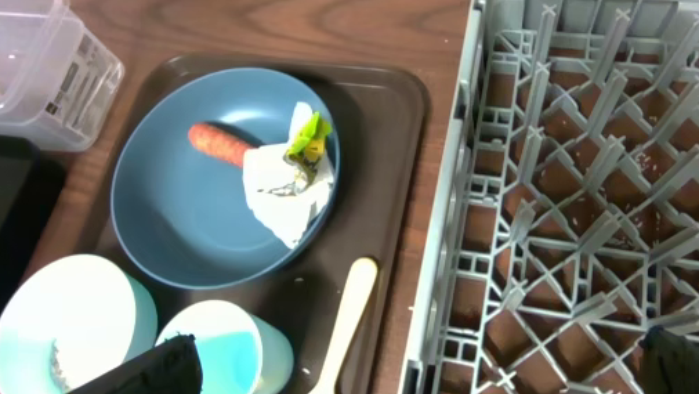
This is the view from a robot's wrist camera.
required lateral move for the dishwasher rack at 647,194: right
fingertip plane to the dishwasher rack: 0.266 meters
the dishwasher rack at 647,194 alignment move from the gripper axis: right 0.190 meters / down 0.070 meters
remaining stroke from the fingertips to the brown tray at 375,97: 0.370 meters
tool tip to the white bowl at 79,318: 0.418 meters
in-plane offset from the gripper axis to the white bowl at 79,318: left 0.293 meters / down 0.179 meters
